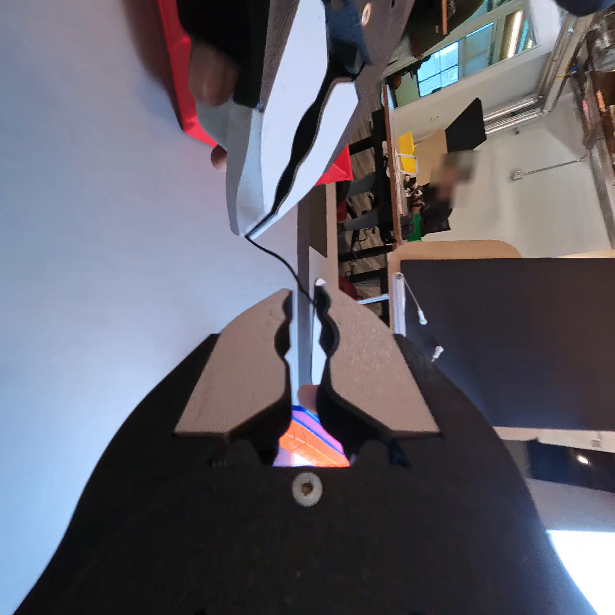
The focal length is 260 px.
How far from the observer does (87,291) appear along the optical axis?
191 mm

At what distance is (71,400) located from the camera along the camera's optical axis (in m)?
0.178

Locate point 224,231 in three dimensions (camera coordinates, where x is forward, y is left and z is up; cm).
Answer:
(32.0, 10.3, 9.4)

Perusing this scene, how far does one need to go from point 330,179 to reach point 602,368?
547 mm

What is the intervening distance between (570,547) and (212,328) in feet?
1.878

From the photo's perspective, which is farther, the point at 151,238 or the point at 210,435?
the point at 151,238

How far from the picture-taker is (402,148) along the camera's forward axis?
2.163 m

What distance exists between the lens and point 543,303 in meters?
0.446

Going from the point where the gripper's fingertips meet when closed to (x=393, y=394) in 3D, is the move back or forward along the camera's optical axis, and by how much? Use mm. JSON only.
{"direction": "back", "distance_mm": 72}

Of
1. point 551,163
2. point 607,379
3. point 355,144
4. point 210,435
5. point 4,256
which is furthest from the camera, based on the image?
point 551,163

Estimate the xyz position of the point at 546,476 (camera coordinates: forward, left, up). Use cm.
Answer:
(366.1, -339.7, -239.3)

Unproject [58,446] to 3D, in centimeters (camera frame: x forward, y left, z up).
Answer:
(16.9, 16.3, -9.1)

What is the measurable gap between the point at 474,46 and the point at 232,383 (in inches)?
267.92

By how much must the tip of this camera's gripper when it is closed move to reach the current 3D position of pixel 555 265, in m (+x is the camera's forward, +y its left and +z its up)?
(0.315, -0.441, 0.067)

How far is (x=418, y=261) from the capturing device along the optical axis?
0.484 metres

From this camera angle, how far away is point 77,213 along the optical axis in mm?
191

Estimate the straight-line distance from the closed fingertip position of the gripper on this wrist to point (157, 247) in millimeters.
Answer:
178

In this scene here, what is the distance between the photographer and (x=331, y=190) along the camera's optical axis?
66.8cm

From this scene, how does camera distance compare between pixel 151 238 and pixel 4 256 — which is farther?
pixel 151 238

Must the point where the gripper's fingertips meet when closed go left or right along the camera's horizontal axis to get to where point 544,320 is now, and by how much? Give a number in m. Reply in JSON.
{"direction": "right", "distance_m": 0.404}

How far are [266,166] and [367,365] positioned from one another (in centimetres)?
9.2

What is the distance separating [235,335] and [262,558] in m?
0.064

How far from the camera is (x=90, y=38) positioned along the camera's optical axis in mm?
209

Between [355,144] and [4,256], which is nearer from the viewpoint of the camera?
[4,256]

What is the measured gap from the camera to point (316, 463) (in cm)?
31.4

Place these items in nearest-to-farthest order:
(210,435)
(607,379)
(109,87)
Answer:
(210,435) → (109,87) → (607,379)

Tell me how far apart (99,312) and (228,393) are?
7.32 inches
